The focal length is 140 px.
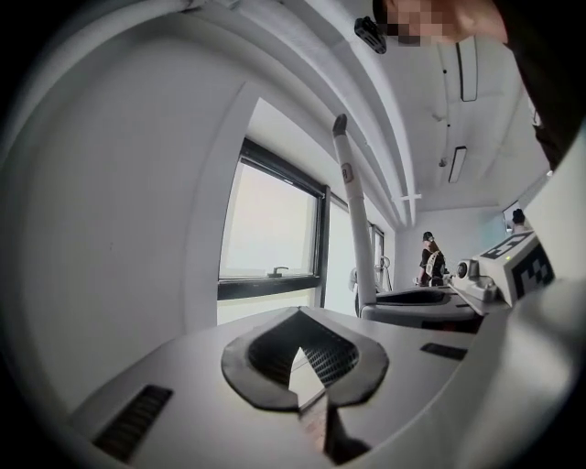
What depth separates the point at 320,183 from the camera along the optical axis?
1258mm

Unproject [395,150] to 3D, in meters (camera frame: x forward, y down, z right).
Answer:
(1.040, -0.825, 0.973)

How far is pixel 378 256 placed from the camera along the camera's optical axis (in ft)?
8.759

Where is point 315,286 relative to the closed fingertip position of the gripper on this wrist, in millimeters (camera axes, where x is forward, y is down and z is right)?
(1024, 378, 171)

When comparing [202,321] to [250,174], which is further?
[250,174]

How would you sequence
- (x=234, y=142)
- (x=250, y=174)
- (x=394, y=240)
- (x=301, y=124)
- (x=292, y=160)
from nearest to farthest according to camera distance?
(x=234, y=142) < (x=301, y=124) < (x=250, y=174) < (x=292, y=160) < (x=394, y=240)

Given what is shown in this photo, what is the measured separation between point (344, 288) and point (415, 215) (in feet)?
6.962

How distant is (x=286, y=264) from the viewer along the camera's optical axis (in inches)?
40.08

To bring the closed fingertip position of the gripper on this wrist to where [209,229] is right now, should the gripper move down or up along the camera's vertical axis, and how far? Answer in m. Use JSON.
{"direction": "up", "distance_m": 0.071}

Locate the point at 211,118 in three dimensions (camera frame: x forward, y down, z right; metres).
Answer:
(0.349, -0.404, -0.284)

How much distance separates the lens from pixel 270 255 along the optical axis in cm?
92.7

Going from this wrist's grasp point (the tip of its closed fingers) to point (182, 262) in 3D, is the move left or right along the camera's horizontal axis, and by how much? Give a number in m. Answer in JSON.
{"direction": "left", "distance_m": 0.307}

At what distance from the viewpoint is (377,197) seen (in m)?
1.731

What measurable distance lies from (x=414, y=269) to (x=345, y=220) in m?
2.770

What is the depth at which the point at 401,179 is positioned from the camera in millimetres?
1411

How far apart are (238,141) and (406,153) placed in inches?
50.70

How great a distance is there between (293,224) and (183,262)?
0.845 meters

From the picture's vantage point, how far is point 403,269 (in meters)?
2.948

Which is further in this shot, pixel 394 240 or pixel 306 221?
pixel 394 240

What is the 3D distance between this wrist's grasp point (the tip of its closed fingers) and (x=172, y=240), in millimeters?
378

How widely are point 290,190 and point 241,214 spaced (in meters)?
0.469

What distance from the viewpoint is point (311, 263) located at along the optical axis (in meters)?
1.175

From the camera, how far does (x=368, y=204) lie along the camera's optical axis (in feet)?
5.193

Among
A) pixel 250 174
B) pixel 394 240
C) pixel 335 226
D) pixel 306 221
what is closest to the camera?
pixel 250 174

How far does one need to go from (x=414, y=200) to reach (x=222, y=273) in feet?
8.172

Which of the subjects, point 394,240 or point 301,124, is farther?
point 394,240

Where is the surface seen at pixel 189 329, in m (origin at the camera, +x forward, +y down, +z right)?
(0.289, 0.264, -0.296)
